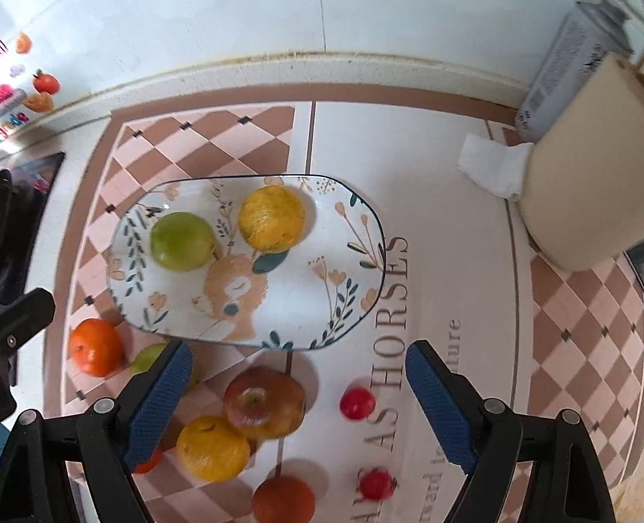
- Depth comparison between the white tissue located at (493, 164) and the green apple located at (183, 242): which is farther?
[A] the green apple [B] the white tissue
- B
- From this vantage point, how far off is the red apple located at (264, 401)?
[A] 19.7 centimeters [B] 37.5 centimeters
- A
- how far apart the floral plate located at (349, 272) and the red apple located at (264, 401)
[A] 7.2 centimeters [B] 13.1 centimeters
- B
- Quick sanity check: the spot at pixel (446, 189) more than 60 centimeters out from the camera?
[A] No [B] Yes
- A
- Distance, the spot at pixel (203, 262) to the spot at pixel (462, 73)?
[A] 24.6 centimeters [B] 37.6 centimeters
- B
